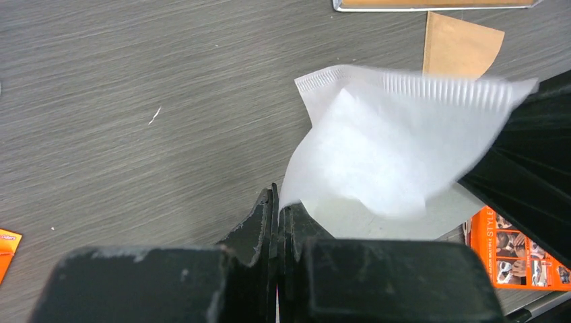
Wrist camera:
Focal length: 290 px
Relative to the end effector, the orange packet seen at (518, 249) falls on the right.
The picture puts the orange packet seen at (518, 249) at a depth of 35.0 centimetres.
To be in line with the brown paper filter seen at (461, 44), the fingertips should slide 25.0 centimetres to the right.
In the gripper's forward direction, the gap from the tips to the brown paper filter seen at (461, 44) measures 30.2 centimetres.
